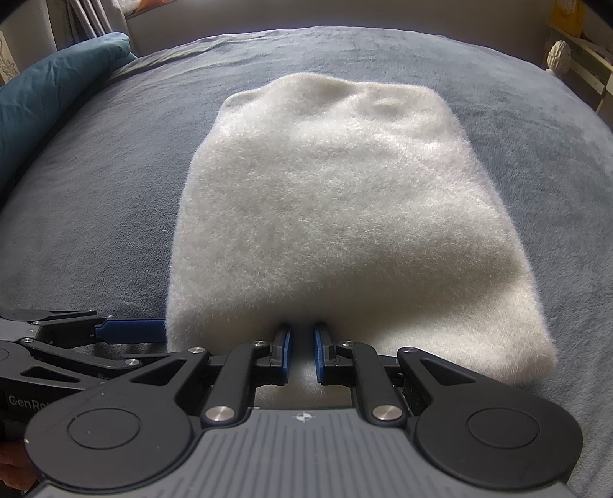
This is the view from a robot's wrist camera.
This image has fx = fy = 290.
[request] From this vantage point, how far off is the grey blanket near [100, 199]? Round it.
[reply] It's roughly 26 cm from the lens.
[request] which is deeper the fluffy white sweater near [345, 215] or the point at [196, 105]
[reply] The point at [196, 105] is more distant.
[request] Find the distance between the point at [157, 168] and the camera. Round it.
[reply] Its depth is about 27 cm.
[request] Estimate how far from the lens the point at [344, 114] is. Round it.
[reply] It's about 20 cm away.
